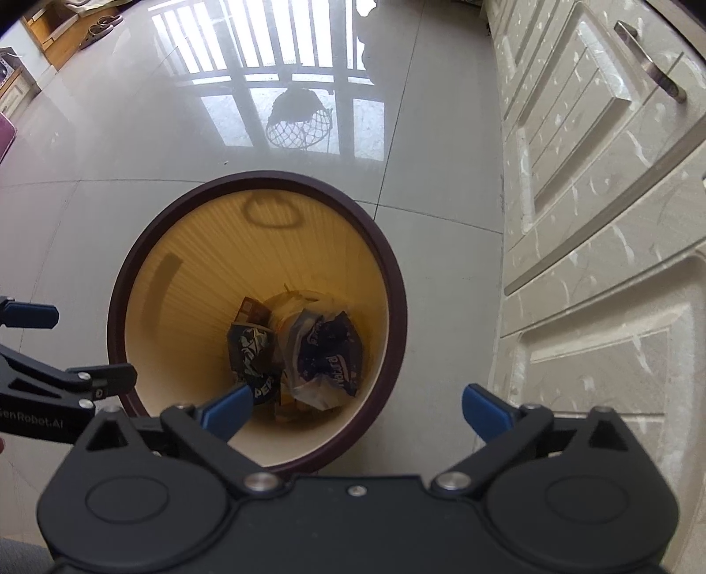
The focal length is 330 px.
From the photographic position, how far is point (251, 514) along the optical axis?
0.046 m

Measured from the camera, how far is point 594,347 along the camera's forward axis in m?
0.200

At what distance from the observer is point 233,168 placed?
1.861 ft

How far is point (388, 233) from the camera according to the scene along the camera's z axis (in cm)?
52.7

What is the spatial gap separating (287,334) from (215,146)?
47.4 cm

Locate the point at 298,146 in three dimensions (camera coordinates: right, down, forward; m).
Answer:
(-0.121, -0.311, 0.578)

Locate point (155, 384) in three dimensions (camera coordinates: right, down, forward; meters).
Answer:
(-0.187, 0.071, 0.252)

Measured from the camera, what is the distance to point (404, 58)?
0.661 metres

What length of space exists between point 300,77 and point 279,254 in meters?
0.553

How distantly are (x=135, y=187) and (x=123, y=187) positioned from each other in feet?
0.138

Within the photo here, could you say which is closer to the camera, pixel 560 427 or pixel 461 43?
pixel 560 427

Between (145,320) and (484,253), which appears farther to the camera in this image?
(484,253)

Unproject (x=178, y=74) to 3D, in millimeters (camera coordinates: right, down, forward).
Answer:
(-533, -680, 672)

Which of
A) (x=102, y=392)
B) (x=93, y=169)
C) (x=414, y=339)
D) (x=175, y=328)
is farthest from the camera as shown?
(x=93, y=169)

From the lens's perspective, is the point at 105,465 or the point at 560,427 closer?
the point at 105,465

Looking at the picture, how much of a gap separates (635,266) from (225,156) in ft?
2.216

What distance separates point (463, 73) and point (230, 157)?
60.3cm

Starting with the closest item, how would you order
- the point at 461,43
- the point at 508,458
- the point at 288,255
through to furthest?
the point at 508,458, the point at 288,255, the point at 461,43

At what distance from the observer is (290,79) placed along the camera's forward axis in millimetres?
638

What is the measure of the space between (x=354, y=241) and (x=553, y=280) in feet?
0.660

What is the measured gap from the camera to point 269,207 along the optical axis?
0.943ft

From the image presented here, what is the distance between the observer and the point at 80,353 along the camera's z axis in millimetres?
470

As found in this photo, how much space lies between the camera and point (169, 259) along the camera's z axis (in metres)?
0.276
